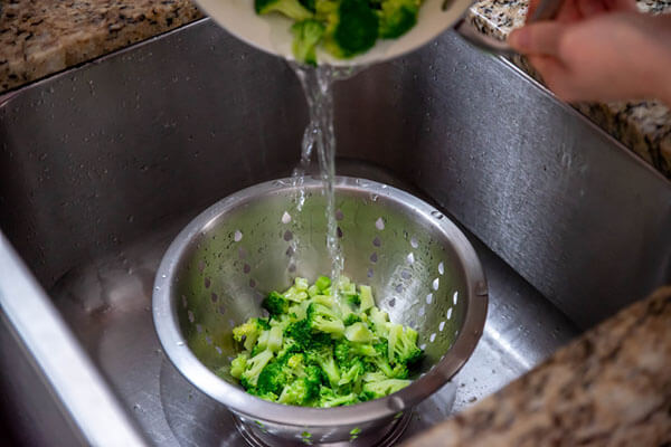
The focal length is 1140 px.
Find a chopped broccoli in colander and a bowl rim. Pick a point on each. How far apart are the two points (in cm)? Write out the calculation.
Chopped broccoli in colander: at (324, 348), depth ≈ 93.5 cm
Bowl rim: at (317, 415), depth ≈ 79.2 cm
Difference across the image ≈ 3.1 cm
Depth difference = 93.5 − 79.2 = 14.3 cm
Total distance = √(difference across the image² + depth difference²) = √(3.1² + 14.3²) = 14.6 cm
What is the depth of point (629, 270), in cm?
89.9
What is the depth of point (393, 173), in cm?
111.4
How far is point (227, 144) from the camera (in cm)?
105.6
